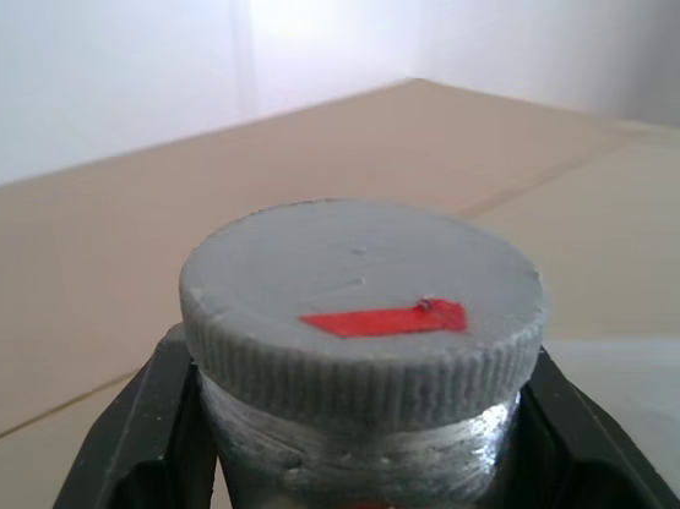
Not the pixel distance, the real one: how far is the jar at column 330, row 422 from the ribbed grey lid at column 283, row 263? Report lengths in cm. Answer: 2.3 cm
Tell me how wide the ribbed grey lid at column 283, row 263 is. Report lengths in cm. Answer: I'd estimate 4.4 cm.
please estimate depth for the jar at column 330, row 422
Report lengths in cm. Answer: About 5.5 cm.
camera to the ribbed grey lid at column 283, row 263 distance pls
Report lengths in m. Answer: Depth: 0.067 m.
